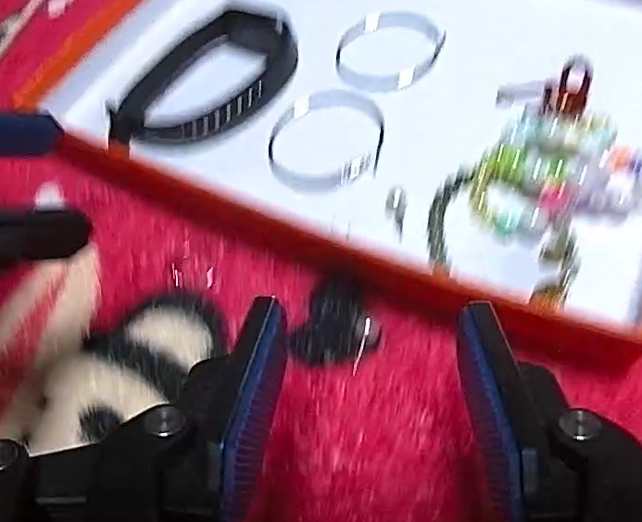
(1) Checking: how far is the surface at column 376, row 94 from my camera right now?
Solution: Roughly 24 centimetres.
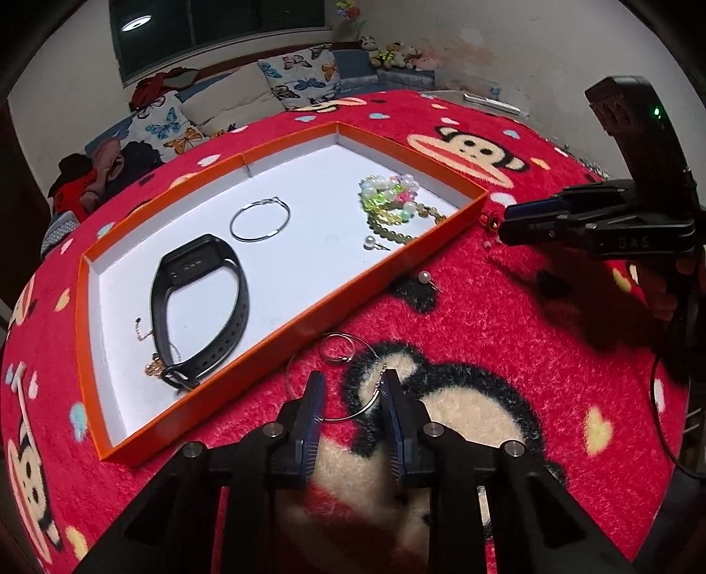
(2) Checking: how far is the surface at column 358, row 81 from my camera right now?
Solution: Roughly 165 centimetres.
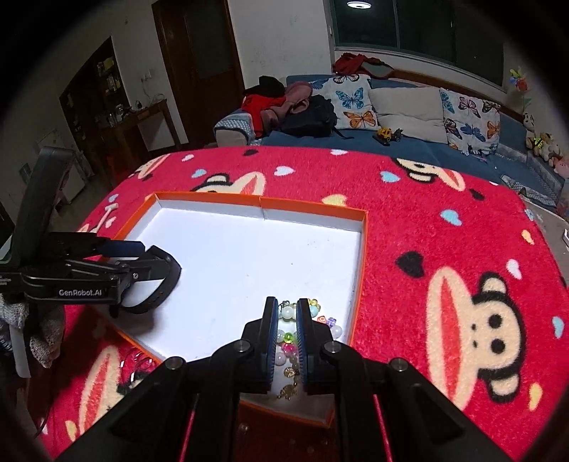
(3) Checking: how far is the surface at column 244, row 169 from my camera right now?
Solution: Roughly 35 centimetres.
